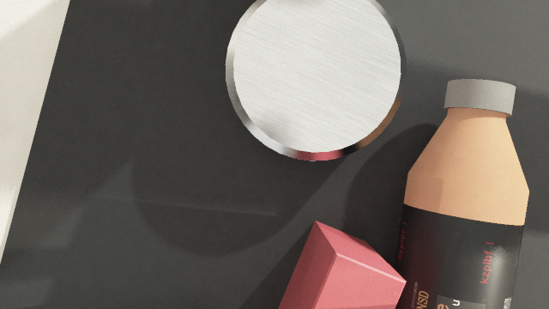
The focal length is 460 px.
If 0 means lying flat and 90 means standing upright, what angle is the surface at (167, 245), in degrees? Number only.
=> 0
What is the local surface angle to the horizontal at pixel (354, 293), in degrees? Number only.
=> 0
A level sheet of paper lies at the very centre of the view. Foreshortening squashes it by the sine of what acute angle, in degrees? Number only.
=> 88
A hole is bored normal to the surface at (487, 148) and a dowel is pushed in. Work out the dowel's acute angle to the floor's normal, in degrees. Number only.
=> 25
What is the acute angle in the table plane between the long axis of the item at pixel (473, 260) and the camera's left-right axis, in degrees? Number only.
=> 82
